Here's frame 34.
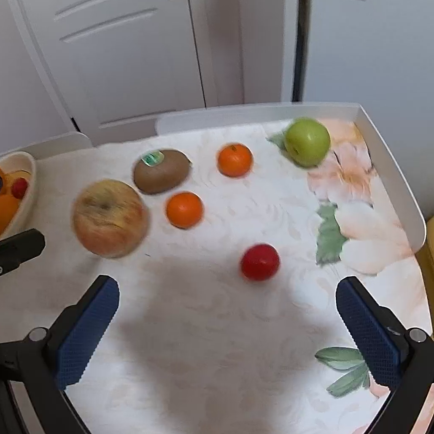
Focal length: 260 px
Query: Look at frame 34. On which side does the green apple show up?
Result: Right.
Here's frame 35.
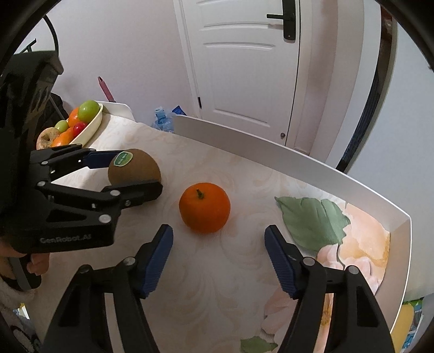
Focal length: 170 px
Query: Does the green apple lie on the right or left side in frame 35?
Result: Left.
